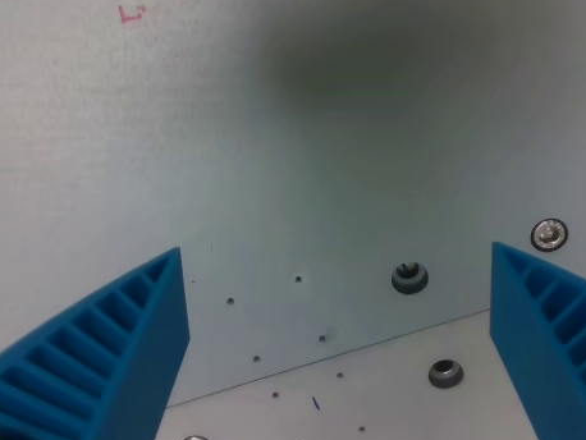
Operator: How far is the spot at (186,102) away from the spot at (183,224)? (Unit: millimetres) Reply in plain English.
Robot: Straight line: 58 millimeters.
Operator: How far does the bright screw near (550,234) lie from the point of view of this shot? (Unit: millimetres) Reply in plain English.
Robot: About 355 millimeters.
Operator: What is the true 3D distance from the pale grey table near (71,177) to the spot at (415,97)? (Unit: millimetres) Reply in plain English.
Robot: Straight line: 158 millimeters.
